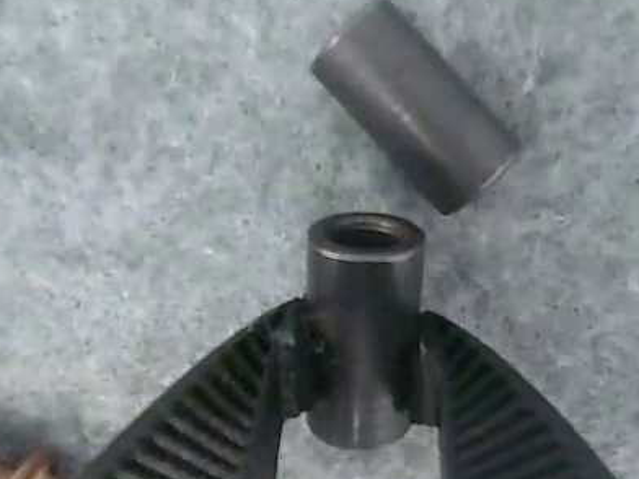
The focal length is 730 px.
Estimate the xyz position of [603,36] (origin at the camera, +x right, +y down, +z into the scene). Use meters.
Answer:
(0.052, -0.037, 0.129)

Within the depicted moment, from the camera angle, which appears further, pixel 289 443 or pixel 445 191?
pixel 289 443

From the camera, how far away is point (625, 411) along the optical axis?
0.136m

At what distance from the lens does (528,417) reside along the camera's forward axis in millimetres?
98

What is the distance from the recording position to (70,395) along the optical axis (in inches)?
5.84

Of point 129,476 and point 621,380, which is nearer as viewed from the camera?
point 129,476

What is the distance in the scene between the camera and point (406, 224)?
125 mm

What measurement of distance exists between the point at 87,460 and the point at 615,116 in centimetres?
12.0

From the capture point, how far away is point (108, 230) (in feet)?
0.471

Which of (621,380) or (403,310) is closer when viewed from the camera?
(403,310)

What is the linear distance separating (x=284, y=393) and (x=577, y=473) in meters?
0.045

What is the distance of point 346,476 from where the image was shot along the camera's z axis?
14.4cm

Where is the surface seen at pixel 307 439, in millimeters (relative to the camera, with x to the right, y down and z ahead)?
(-2, 38, 144)

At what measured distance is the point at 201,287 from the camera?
14.3 cm

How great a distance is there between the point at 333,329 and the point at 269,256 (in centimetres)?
3.0

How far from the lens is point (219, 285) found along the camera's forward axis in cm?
14.2

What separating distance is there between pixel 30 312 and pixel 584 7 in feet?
0.387
